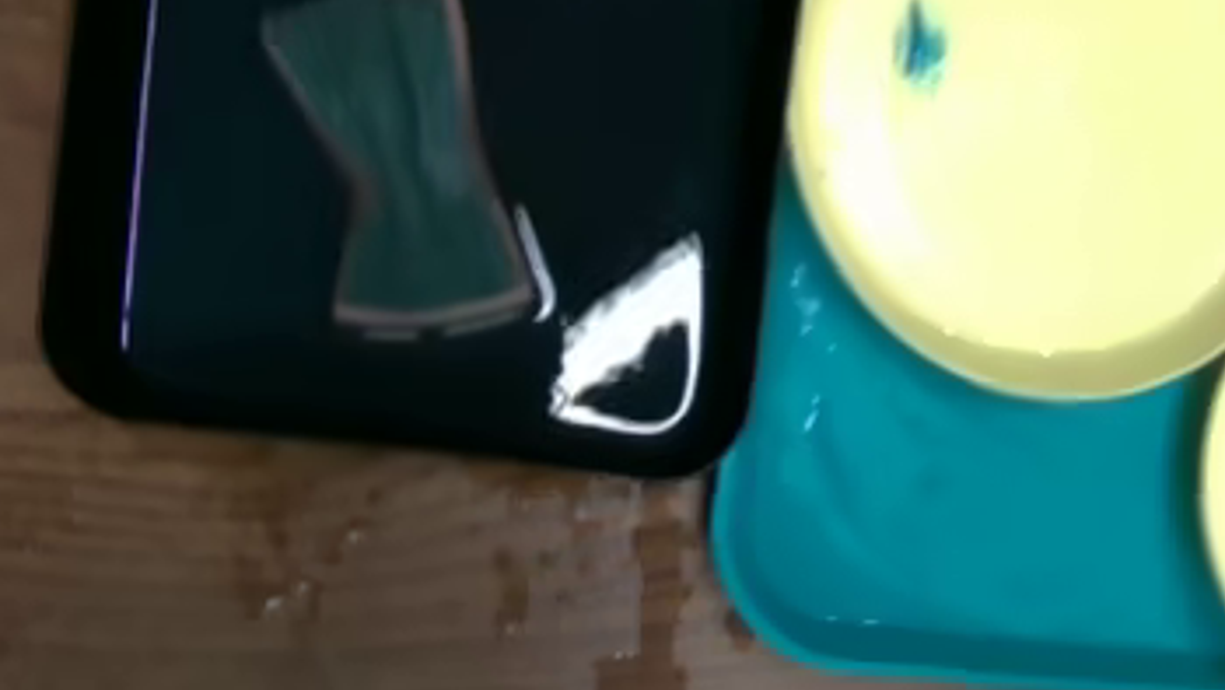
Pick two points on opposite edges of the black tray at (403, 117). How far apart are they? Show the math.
Actual size ≈ 19.2 cm
Edge pixels: (68, 85), (775, 153)
Size in pixels = √((775 − 68)² + (153 − 85)²) = 710 px
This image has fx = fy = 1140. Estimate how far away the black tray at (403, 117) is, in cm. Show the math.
Depth = focal length × actual size / size in pixels = 1140 × 19.2 / 710 = 30.8 cm
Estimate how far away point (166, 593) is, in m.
0.34
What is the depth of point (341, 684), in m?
0.35
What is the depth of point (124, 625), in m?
0.34
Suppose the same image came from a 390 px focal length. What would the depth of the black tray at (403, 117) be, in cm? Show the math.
Depth = focal length × actual size / size in pixels = 390 × 19.2 / 710 = 10.5 cm
